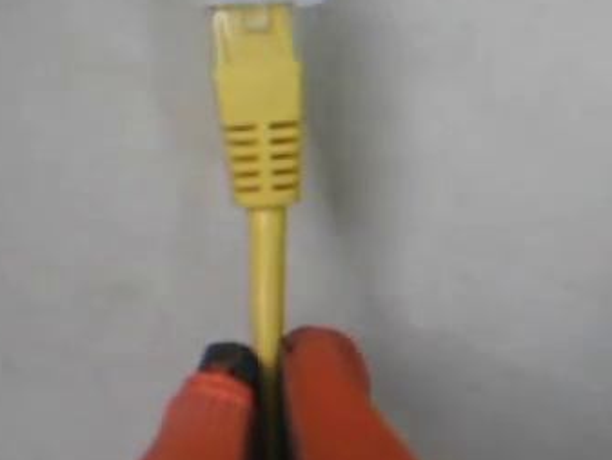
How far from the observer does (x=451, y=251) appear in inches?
6.11

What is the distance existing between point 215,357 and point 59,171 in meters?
0.043

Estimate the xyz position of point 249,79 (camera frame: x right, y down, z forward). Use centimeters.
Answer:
(-0.7, -1.8, 10.8)

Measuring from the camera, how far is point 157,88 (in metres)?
0.136

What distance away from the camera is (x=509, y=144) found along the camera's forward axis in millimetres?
154

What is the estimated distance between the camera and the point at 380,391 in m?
0.158

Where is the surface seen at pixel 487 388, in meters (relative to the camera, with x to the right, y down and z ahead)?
(0.032, 0.028, 0.163)

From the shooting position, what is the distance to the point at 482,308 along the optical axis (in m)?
0.159

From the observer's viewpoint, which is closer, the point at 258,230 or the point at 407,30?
the point at 258,230

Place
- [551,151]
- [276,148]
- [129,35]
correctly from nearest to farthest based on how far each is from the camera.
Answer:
[276,148] → [129,35] → [551,151]

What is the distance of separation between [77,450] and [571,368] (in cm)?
8.8

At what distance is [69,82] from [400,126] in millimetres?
54

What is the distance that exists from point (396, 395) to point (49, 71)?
80 mm

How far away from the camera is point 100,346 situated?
0.468 feet

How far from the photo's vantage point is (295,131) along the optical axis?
4.34 inches

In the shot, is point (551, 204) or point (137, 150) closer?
point (137, 150)

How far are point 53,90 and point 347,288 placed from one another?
5.8cm

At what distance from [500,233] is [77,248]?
0.072 m

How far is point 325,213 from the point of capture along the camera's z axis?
0.148 m

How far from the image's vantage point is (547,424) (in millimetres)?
168

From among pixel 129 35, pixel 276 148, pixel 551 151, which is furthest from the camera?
pixel 551 151

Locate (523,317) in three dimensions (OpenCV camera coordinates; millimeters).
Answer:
(38, 15, 162)

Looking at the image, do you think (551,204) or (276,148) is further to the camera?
(551,204)
